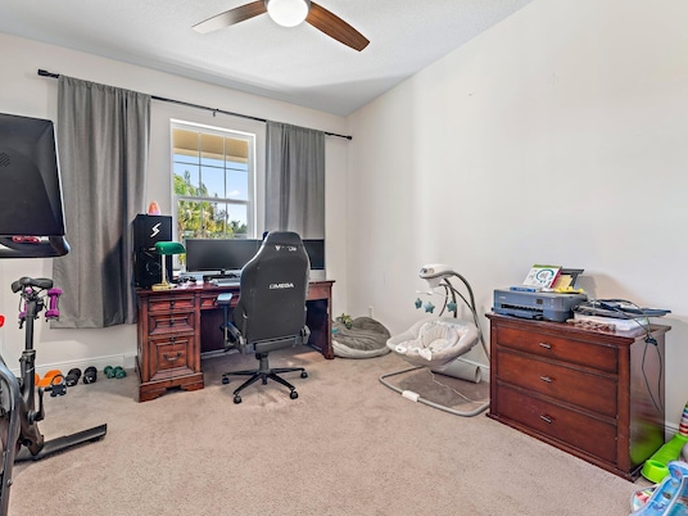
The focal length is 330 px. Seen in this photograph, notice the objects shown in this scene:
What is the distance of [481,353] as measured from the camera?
9.61ft

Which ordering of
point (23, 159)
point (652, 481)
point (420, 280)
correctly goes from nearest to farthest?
point (23, 159) < point (652, 481) < point (420, 280)

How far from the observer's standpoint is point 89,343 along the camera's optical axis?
110 inches

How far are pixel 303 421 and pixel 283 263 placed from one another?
104cm

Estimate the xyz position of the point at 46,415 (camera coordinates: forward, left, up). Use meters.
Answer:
(2.05, 1.96, -1.03)

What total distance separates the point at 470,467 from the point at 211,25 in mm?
2930

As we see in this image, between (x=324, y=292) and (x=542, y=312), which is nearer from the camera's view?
(x=542, y=312)

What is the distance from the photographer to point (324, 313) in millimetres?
3367

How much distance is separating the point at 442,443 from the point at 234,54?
11.2ft

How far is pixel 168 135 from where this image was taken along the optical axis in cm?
317

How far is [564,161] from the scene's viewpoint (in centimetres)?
237

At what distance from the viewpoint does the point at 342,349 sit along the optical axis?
3.32 m

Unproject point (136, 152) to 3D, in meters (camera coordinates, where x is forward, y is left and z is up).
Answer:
(2.91, 1.92, 0.97)

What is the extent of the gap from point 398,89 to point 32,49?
11.0 ft

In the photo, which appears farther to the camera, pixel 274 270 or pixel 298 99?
pixel 298 99

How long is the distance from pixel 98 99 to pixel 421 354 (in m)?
3.43

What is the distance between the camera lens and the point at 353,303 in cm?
438

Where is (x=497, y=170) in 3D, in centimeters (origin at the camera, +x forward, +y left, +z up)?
(276, -122, 71)

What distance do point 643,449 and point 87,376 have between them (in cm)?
366

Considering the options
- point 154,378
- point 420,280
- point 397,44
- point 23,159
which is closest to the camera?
point 23,159

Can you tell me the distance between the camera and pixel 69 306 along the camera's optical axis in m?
2.65

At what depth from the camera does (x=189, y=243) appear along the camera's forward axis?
2932 millimetres

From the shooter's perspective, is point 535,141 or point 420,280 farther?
point 420,280
